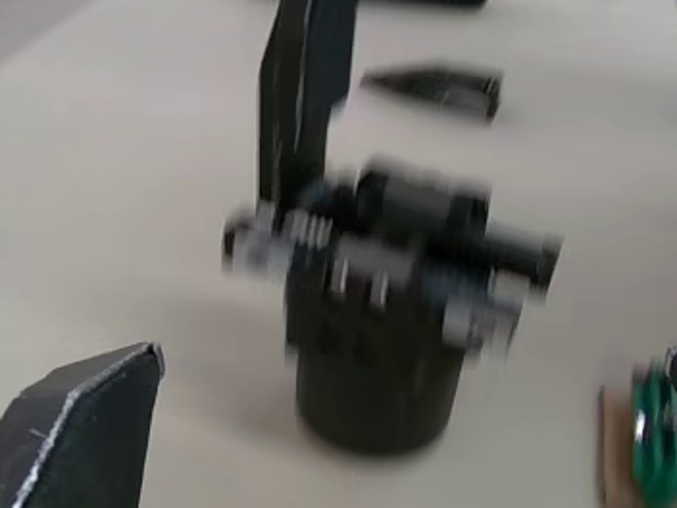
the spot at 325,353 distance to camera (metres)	0.19
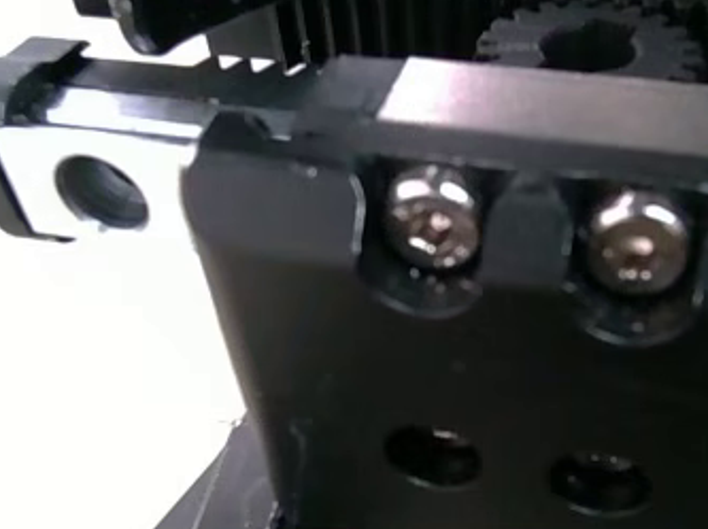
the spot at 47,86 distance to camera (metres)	0.07
